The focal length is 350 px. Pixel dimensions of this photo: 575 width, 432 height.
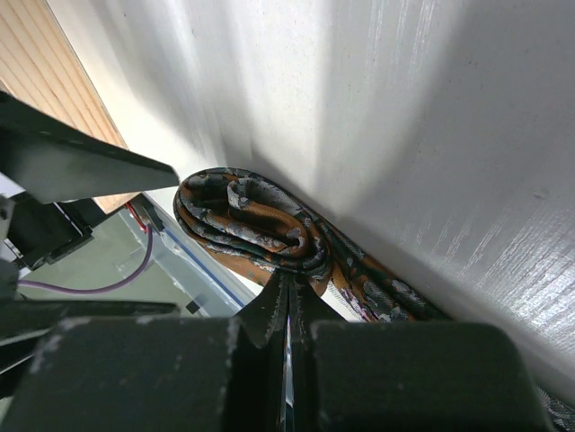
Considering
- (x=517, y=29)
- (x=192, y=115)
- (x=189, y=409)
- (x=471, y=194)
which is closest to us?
(x=189, y=409)

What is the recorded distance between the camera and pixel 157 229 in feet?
1.556

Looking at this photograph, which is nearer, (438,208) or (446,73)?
(446,73)

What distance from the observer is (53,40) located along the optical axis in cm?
23.7

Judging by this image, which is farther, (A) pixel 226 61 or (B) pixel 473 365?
(A) pixel 226 61

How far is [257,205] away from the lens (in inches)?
5.20

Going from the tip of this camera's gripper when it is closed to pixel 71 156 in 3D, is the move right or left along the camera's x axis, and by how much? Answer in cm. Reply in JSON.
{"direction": "left", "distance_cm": 10.4}

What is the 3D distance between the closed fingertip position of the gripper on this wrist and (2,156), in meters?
0.142

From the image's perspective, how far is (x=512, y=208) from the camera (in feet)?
0.241

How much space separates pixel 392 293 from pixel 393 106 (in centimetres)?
6.3

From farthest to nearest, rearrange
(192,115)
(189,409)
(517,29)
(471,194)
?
(192,115)
(471,194)
(517,29)
(189,409)

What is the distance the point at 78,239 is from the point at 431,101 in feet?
1.594

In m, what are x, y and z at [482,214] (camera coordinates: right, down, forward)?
(0.044, -0.001, 0.080)

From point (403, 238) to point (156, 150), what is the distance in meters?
0.210

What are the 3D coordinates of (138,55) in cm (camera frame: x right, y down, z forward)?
(-7.5, -8.1, 17.1)

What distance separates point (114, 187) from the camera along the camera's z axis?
0.195 metres

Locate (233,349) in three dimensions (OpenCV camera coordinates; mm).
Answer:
(-6, 13, 34)

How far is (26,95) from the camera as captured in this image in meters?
0.246

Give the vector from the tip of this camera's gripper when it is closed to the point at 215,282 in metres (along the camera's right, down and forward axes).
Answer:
(-0.099, 0.066, 0.312)

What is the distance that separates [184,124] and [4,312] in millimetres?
113

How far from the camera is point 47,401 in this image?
0.029 meters

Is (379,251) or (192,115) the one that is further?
(192,115)

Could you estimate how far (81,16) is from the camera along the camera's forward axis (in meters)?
0.196

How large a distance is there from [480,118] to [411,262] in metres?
0.056

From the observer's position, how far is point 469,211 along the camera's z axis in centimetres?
8.2

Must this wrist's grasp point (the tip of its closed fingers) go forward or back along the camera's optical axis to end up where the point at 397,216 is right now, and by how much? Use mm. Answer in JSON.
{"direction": "back", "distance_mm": 46}

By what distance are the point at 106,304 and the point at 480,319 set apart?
144mm
